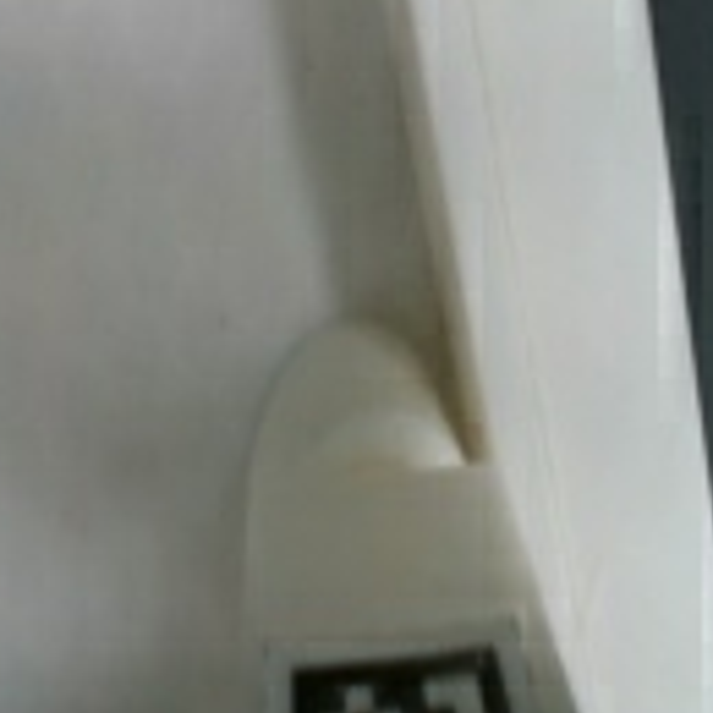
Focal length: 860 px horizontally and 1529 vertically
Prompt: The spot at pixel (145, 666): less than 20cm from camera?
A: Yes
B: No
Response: A: Yes

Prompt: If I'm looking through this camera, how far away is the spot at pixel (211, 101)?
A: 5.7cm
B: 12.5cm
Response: B: 12.5cm

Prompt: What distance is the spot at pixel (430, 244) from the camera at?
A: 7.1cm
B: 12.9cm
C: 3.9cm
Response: B: 12.9cm

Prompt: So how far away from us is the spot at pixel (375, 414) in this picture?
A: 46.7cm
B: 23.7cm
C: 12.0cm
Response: C: 12.0cm

